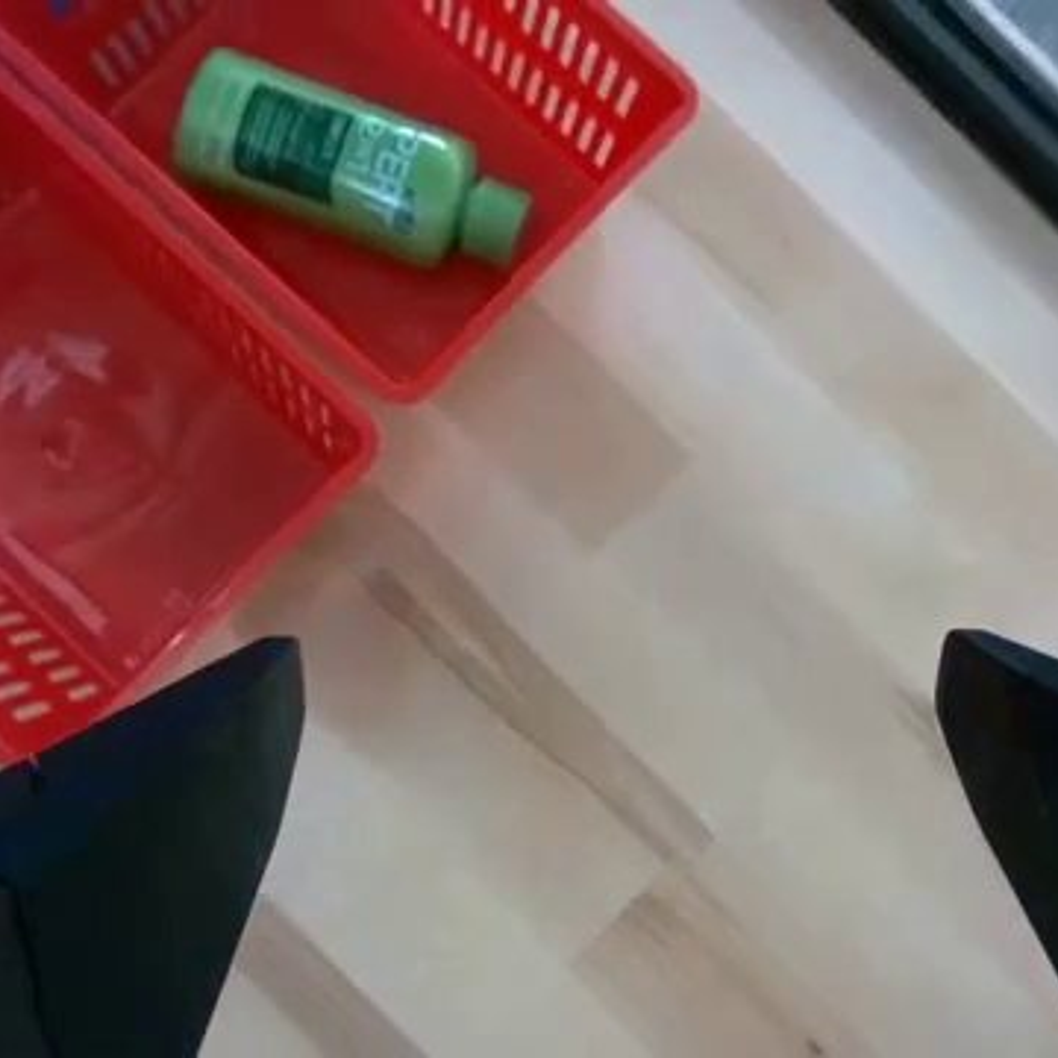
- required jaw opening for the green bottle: 35 mm
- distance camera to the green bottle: 259 mm
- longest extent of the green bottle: 97 mm
